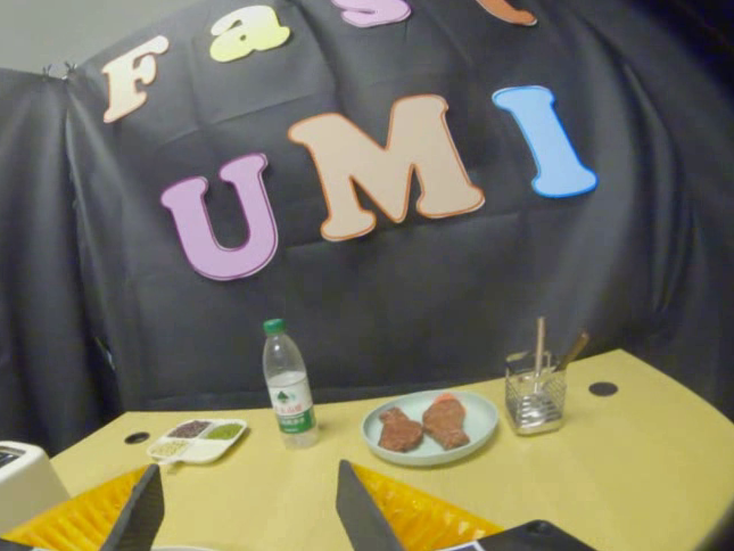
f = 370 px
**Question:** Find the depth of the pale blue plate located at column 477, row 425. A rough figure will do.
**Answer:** 521 mm.

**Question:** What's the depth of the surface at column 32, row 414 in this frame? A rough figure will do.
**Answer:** 562 mm.

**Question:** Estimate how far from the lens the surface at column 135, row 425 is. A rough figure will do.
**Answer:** 648 mm.

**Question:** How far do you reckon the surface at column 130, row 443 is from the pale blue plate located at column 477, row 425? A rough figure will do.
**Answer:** 653 mm.

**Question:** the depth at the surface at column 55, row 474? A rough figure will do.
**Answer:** 232 mm.

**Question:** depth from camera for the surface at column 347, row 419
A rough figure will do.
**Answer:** 638 mm.

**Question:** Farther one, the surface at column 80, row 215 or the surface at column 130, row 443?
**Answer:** The surface at column 80, row 215.

